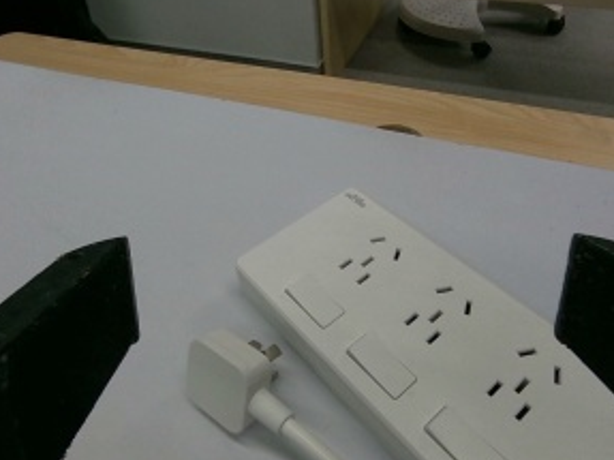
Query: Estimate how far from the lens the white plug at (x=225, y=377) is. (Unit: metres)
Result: 0.192 metres
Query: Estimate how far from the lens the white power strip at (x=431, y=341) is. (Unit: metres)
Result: 0.203 metres
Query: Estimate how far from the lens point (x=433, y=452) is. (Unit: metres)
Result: 0.173 metres
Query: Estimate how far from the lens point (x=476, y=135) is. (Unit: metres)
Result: 0.375 metres
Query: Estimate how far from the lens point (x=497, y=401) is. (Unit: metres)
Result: 0.184 metres
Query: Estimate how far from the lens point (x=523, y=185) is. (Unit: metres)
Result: 0.300 metres
